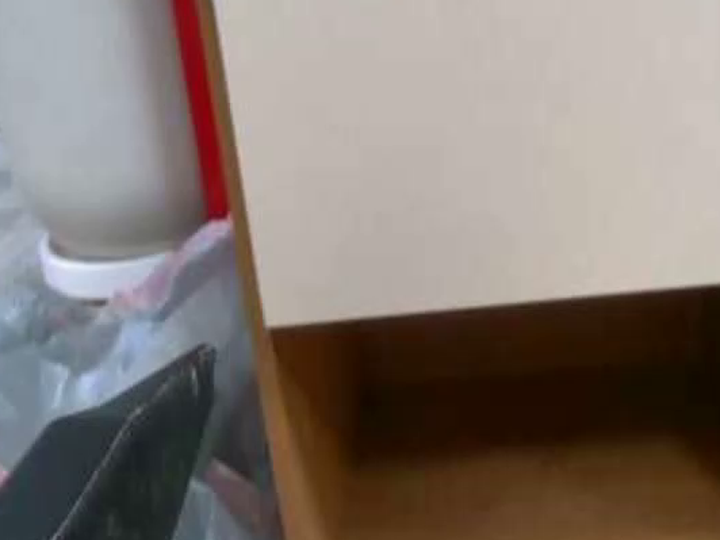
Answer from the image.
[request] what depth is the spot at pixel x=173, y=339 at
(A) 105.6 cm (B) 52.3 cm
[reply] B
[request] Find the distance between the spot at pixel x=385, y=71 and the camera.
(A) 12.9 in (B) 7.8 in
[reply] A
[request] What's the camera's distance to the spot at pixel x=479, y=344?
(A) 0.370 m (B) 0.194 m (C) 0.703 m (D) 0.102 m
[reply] C
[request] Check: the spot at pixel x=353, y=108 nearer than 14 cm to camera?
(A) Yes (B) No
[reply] B
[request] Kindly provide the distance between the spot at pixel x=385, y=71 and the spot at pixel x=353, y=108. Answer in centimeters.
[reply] 2.1 cm.
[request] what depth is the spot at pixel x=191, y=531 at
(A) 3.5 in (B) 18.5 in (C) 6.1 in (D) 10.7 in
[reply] B
